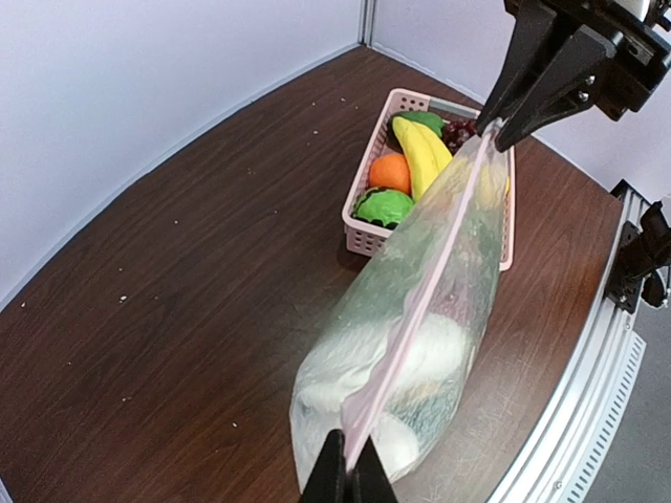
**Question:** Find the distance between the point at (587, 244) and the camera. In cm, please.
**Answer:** ~50.5 cm.

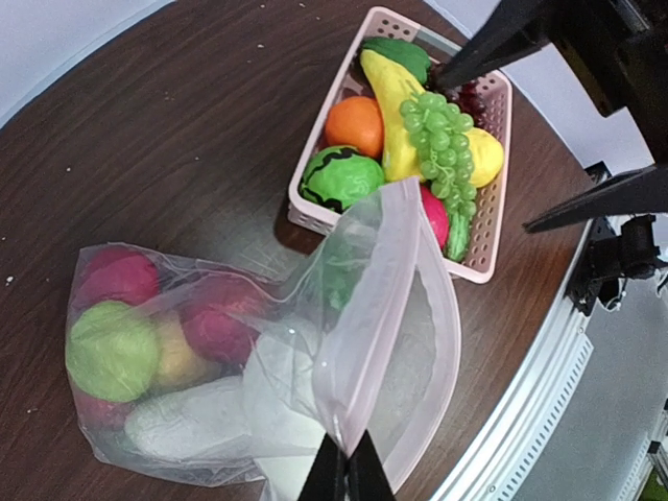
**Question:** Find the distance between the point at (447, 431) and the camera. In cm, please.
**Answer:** ~36.9 cm.

